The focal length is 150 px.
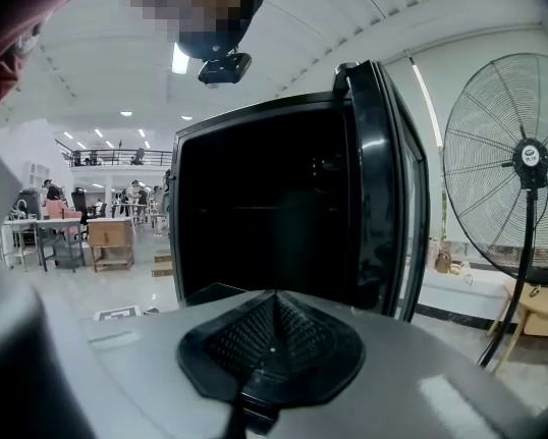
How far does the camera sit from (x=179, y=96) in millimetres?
2013

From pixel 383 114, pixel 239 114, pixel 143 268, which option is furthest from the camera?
pixel 143 268

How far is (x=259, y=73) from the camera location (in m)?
1.726

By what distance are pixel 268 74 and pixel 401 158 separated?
8.716ft

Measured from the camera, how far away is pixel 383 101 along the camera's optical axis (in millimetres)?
117

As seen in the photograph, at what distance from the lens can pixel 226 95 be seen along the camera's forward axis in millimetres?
2175

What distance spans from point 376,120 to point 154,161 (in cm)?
802.5

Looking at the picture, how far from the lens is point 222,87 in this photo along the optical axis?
1962 millimetres

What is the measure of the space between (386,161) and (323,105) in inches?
4.78

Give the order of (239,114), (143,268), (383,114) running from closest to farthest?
(383,114)
(239,114)
(143,268)

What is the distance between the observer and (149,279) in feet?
5.125

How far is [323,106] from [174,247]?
36.6 cm

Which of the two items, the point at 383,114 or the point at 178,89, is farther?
the point at 178,89

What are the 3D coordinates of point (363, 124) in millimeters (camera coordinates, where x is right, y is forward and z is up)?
(102, 143, 109)

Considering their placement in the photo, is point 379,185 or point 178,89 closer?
point 379,185

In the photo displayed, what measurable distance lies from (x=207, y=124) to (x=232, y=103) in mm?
3040

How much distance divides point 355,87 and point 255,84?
2.732 meters

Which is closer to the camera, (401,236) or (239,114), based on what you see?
(401,236)

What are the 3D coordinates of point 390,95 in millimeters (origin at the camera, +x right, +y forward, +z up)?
(130, 115, 138)

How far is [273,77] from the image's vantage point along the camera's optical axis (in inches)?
71.74

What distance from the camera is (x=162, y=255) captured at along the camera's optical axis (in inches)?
78.65

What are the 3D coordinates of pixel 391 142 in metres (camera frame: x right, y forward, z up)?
(0.119, 0.121, 0.078)

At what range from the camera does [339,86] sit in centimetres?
16.5
